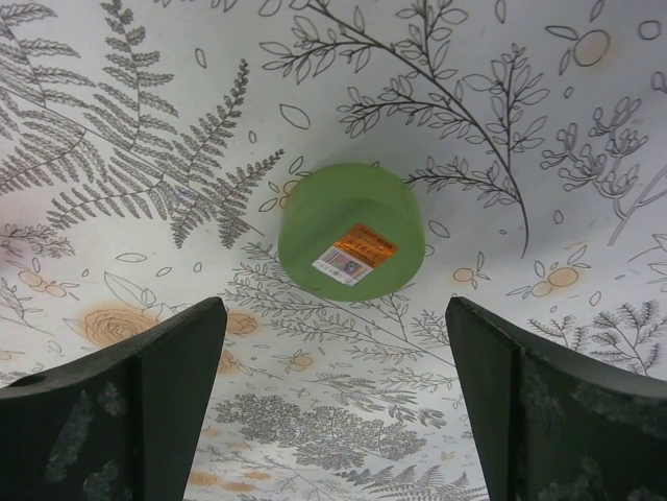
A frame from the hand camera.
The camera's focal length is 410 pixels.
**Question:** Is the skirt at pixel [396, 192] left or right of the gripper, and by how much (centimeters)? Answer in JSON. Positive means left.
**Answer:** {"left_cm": null}

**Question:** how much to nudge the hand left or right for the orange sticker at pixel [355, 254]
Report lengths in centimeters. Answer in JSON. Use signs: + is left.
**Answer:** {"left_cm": -0.8}

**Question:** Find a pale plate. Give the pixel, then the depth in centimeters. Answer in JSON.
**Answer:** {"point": null, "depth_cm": null}

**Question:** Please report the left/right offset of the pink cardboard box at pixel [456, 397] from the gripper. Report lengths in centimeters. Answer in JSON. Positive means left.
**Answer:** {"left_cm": null}

